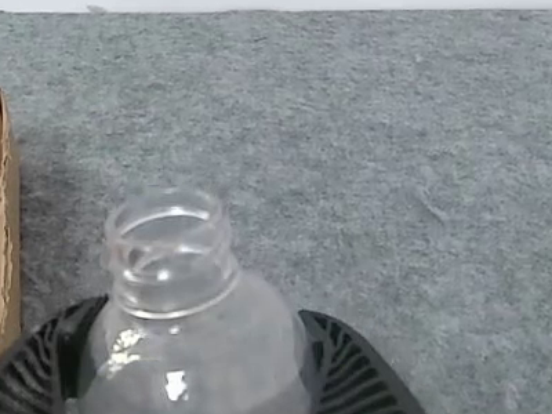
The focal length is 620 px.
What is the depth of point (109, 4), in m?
0.49
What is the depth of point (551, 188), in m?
0.36
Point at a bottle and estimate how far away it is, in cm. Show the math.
Pixel: (193, 396)
Edges: (83, 355), (305, 355)
Span in pixels = 305 − 83 = 222 px
Physical span ≈ 4.1 cm
Depth = focal length × physical span / span in pixels = 620 × 4.1 / 222 = 11.5 cm
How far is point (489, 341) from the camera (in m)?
0.29
